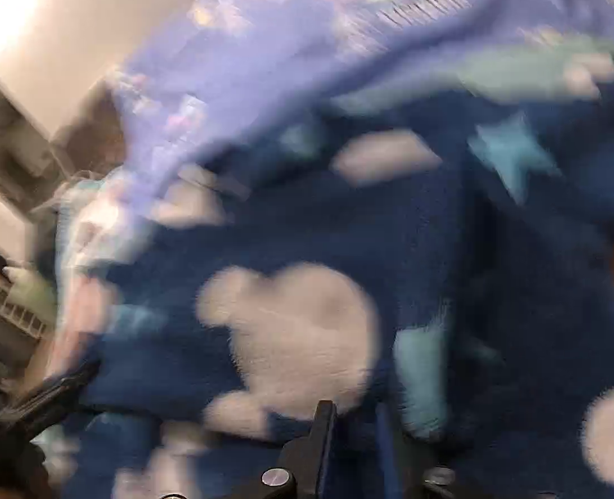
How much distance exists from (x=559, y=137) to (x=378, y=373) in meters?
0.14

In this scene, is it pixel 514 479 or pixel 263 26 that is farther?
pixel 263 26

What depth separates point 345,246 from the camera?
0.484 feet

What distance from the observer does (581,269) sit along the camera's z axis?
8.4 cm

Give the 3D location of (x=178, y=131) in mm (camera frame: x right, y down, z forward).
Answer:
(-300, -282, 733)

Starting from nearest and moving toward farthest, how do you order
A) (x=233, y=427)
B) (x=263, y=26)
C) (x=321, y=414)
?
(x=321, y=414)
(x=233, y=427)
(x=263, y=26)

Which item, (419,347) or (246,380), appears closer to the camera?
(419,347)

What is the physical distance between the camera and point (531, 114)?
5.53 inches

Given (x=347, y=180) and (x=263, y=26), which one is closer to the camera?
(x=347, y=180)

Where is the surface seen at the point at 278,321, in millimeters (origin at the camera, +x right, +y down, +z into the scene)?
(-11, 28, 136)

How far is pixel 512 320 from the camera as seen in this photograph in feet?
0.29

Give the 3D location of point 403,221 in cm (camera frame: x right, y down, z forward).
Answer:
(3.9, -1.2, 13.9)

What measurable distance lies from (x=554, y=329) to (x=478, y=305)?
0.03 metres

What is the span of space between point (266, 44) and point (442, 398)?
72.8 cm

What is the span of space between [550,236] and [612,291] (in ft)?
0.10

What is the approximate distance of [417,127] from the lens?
18.7 cm

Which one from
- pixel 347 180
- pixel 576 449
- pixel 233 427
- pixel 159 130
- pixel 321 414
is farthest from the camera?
pixel 159 130

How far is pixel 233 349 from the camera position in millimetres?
139

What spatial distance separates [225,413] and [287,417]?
2.9 cm

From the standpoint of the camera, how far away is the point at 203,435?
0.13 m

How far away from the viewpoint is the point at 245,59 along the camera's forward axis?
0.65 metres

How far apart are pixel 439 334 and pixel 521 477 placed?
1.92 inches

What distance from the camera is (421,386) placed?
0.284 feet
